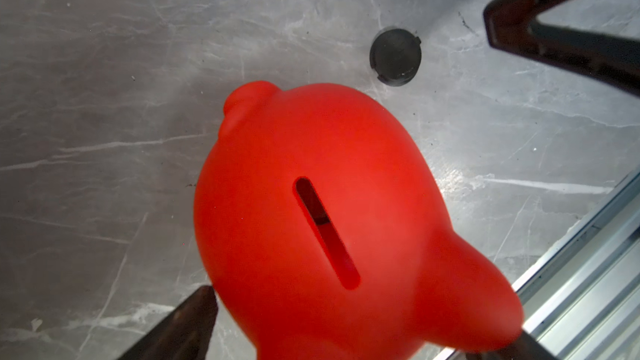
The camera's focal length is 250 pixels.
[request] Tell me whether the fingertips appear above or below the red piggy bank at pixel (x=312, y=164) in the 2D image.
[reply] below
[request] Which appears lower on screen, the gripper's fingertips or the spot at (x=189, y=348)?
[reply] the spot at (x=189, y=348)
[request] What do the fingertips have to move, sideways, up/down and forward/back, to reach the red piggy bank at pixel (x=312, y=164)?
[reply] left: 0.7 centimetres, then up: 5.4 centimetres, then forward: 0.0 centimetres
